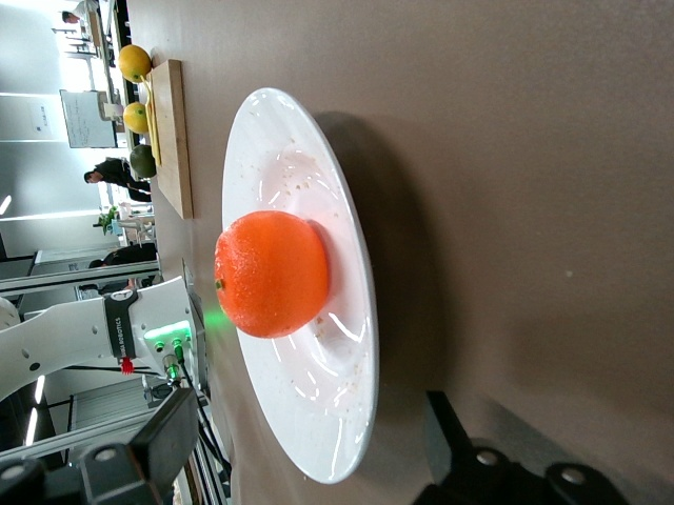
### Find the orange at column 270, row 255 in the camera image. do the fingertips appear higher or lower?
In the camera image, the fingertips appear lower than the orange at column 270, row 255.

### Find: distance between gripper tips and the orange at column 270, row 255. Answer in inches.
About 3.3 in from the orange at column 270, row 255.

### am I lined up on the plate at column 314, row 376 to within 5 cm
yes

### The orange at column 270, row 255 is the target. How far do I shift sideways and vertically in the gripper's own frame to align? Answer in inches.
Go 1.0 in to the left and 2.1 in up.

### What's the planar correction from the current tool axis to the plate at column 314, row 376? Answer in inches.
The alignment correction needed for the plate at column 314, row 376 in the tool frame is 0.2 in to the left and 1.1 in down.

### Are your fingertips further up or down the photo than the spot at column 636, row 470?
The fingertips are further up in the photo.

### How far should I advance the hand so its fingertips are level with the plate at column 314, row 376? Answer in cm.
About 9.2 cm.

